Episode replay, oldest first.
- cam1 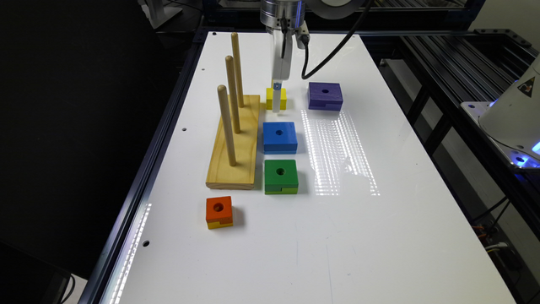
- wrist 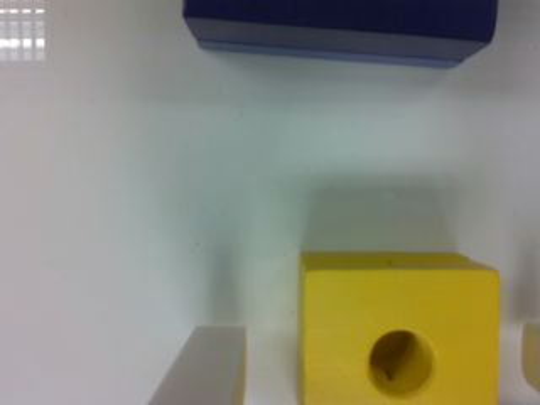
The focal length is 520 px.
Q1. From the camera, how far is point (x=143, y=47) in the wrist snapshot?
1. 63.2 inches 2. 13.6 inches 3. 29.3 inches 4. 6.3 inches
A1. 4. 6.3 inches

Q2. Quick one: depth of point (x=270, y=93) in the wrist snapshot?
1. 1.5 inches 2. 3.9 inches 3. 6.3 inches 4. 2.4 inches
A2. 3. 6.3 inches

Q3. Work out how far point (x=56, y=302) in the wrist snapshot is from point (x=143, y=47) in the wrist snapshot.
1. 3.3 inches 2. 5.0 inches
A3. 1. 3.3 inches

